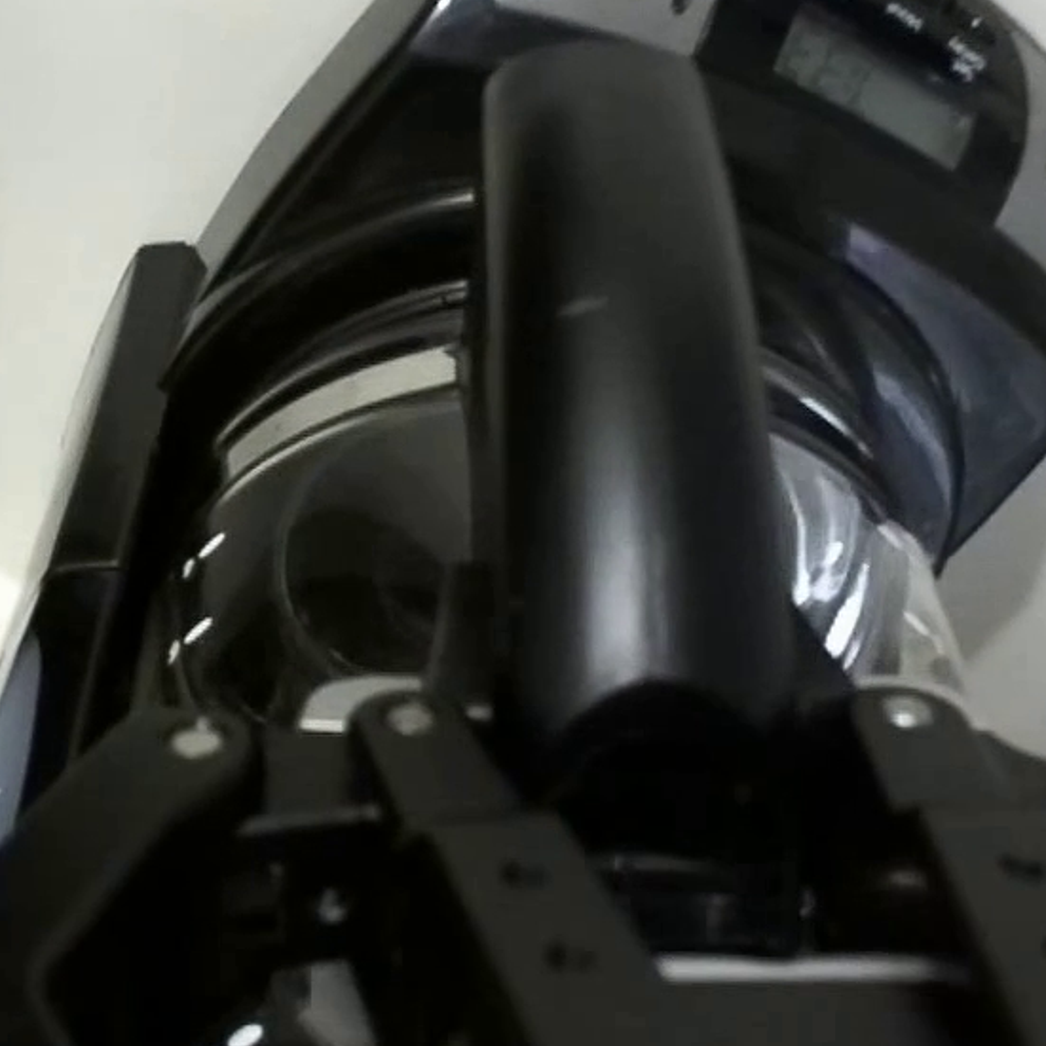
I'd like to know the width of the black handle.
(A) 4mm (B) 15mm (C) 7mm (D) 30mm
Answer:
(D)
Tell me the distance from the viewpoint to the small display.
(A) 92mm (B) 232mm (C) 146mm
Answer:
(B)
